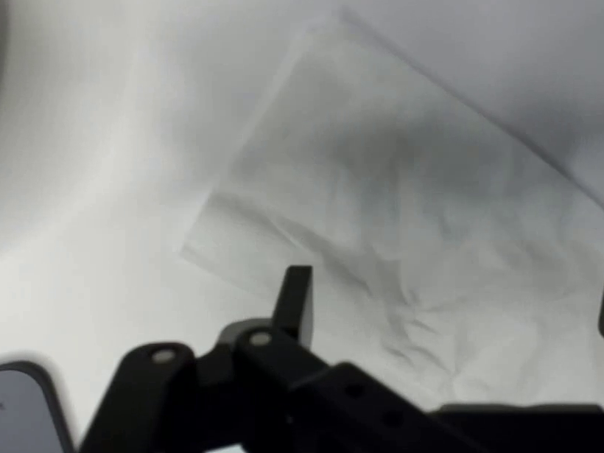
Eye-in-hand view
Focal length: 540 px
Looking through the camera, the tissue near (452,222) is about 8.8 inches away.
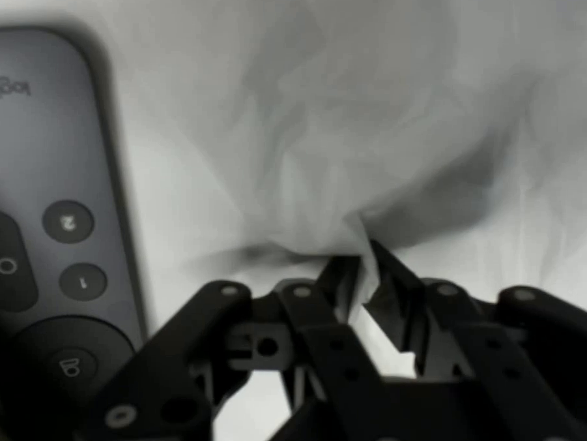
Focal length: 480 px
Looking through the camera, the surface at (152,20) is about 4.7 inches away.
